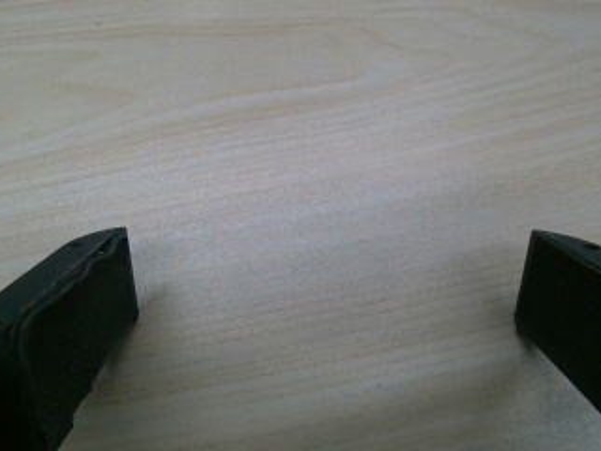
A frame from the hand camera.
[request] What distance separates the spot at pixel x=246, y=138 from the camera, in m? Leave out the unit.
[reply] 0.123
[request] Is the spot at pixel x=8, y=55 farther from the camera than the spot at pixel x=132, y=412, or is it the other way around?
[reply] spot at pixel x=8, y=55
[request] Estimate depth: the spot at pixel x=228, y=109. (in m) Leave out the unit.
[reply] 0.128
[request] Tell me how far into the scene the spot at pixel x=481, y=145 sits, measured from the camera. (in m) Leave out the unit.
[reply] 0.123
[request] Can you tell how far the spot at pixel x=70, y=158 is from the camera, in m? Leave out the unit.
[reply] 0.119
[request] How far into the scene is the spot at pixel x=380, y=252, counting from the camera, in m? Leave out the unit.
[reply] 0.108
